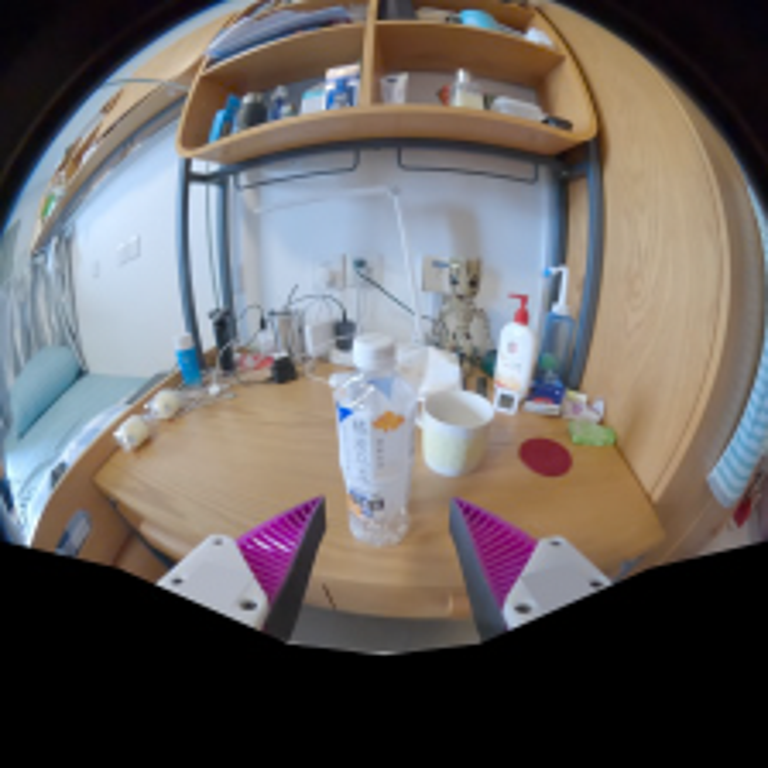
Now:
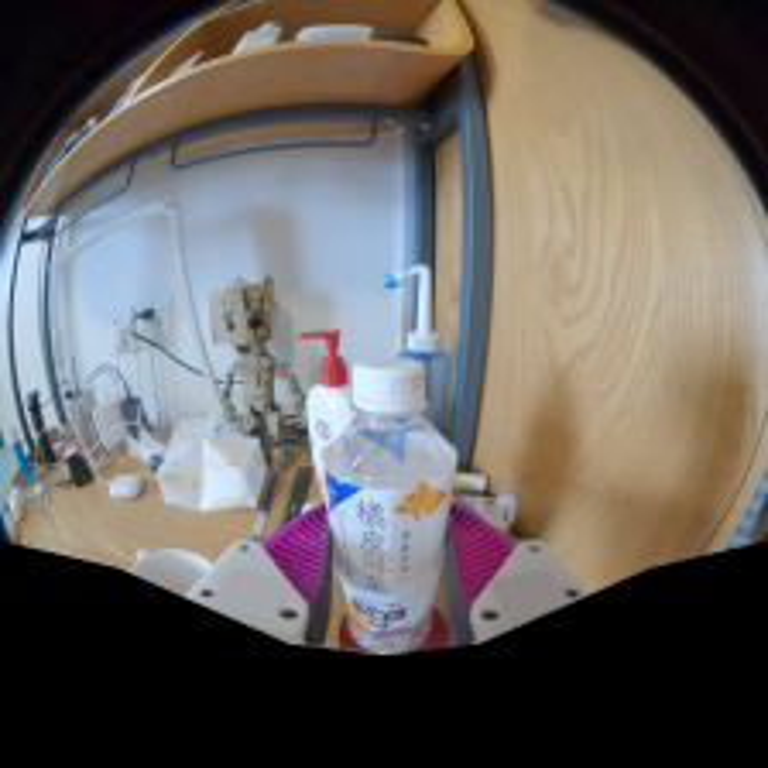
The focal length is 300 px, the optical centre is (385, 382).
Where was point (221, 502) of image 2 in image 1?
[439, 386]
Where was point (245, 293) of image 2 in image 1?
[467, 264]
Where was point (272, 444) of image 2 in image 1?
[464, 359]
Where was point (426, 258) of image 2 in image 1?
[562, 258]
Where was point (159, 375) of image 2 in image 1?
[363, 308]
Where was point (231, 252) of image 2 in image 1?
[433, 231]
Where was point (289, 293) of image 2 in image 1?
hidden
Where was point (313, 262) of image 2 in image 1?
[489, 247]
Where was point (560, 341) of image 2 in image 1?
[630, 318]
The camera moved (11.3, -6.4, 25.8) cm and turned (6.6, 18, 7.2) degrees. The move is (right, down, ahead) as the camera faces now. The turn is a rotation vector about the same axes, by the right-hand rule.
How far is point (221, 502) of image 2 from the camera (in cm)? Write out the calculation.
Same point in image 1: (439, 386)
Lens distortion: too large to triangulate
Estimated depth ≈ 28.4 cm
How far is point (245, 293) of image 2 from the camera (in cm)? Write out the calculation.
Same point in image 1: (467, 264)
Lens distortion: too large to triangulate
Estimated depth ≈ 29.4 cm
